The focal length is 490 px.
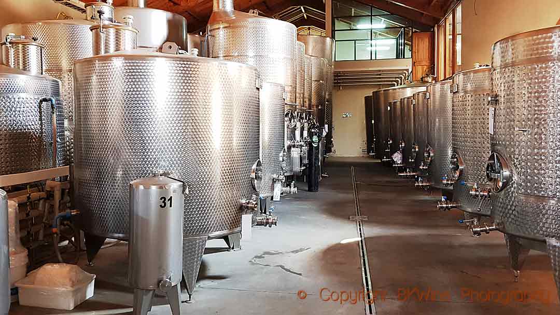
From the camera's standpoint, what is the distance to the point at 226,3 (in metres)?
6.71

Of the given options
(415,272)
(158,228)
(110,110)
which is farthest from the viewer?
(415,272)

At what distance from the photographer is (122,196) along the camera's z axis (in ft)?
10.5

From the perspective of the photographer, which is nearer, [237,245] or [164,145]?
[164,145]

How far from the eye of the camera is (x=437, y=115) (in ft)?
20.0

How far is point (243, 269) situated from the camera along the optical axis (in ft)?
12.6

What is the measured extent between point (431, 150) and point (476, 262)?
253 centimetres

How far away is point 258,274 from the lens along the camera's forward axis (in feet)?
12.2

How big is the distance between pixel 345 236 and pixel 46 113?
305 cm

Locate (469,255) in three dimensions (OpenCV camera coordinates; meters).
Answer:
(1.66, 0.85, 4.27)

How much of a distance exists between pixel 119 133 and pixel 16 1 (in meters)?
5.26

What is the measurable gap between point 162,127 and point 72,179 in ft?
4.10

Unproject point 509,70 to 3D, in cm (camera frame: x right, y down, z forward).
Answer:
(140, -53, 297)

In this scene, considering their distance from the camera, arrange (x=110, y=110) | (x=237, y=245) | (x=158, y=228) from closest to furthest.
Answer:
1. (x=158, y=228)
2. (x=110, y=110)
3. (x=237, y=245)

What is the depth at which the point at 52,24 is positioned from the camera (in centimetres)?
518

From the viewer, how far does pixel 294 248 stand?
450 cm

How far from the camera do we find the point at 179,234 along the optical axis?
9.13ft

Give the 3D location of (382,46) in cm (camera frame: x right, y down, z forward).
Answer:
(363, -392, 1720)

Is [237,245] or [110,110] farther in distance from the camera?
[237,245]

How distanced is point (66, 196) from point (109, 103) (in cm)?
158

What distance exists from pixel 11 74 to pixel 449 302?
3724mm

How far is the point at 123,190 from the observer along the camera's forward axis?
3.18m

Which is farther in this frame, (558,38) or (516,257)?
(516,257)
